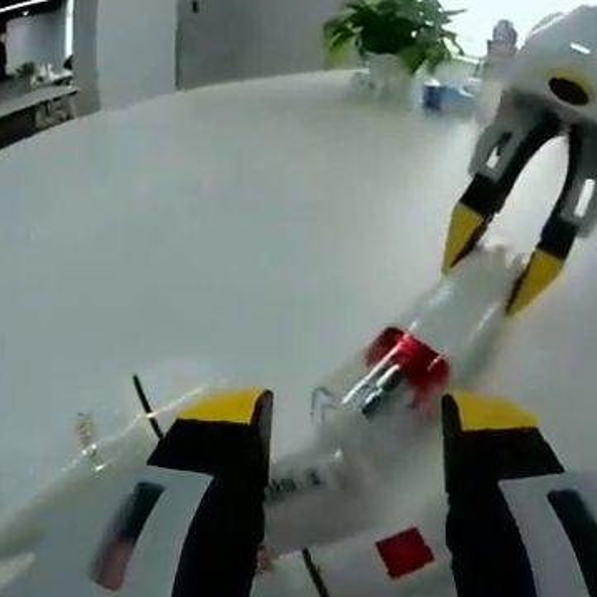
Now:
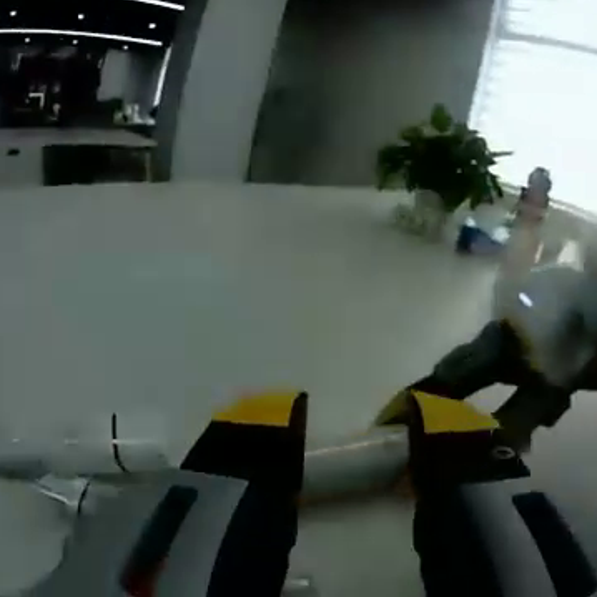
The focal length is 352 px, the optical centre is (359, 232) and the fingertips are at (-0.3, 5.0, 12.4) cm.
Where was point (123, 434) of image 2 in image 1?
[156, 402]
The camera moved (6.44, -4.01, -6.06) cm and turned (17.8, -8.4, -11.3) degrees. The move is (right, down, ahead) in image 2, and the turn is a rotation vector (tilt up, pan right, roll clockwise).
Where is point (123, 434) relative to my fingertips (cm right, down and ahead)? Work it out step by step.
Same point in image 1: (156, 402)
Lens distortion: too large to triangulate
Depth by eye ≈ 16.3 cm
Right of the camera ≈ -15.4 cm
Down from the camera ≈ 13.2 cm
Offset = (right, down, depth) - fingertips = (-15.4, 13.2, 16.3) - (-0.3, 5.0, 12.4) = (-15.1, 8.2, 3.9) cm
Between the fingers? no
